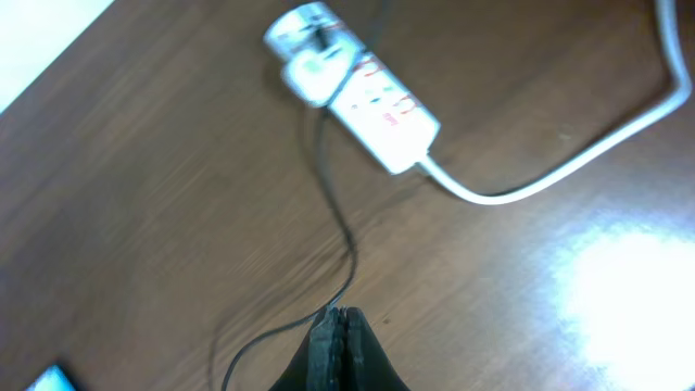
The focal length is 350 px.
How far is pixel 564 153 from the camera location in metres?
0.354

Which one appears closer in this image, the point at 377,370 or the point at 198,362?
the point at 377,370

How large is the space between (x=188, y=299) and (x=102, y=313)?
0.106 m

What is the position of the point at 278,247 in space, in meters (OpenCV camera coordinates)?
(-0.071, 0.057, 0.380)

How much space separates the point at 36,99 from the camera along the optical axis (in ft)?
1.424

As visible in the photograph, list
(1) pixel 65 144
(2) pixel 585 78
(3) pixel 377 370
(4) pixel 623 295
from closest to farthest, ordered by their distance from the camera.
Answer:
(3) pixel 377 370 → (4) pixel 623 295 → (2) pixel 585 78 → (1) pixel 65 144

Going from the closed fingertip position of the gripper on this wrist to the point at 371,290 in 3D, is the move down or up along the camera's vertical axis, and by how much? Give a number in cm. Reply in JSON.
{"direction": "down", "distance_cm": 6.4}

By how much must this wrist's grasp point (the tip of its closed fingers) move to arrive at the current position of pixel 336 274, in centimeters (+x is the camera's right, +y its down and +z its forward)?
(-0.8, 4.9, 27.5)

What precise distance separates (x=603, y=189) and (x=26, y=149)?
65.5 cm

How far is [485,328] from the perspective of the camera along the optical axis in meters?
0.348

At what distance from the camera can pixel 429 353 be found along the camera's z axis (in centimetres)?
35.2

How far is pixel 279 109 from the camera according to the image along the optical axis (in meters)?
0.395

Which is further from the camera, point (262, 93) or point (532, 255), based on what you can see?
point (262, 93)

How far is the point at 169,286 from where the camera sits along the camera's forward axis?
1.283 ft

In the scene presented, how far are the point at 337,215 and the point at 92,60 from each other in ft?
1.181

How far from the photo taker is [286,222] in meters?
0.382

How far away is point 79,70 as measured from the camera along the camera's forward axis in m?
0.431

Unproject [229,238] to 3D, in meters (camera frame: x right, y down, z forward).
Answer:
(-0.126, 0.048, 0.388)

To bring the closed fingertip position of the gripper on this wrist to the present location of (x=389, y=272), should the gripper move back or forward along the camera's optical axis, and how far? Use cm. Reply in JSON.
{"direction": "forward", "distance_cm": 26.9}

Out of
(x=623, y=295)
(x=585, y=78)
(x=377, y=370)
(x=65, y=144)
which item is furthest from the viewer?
(x=65, y=144)

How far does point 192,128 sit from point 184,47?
0.101 meters

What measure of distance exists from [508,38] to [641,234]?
0.236m

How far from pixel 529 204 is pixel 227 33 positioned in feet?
1.263

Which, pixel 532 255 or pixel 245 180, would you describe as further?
pixel 245 180

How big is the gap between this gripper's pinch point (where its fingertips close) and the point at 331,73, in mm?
280

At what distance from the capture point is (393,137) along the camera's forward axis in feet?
1.147

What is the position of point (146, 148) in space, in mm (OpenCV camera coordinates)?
(-232, -54, 410)
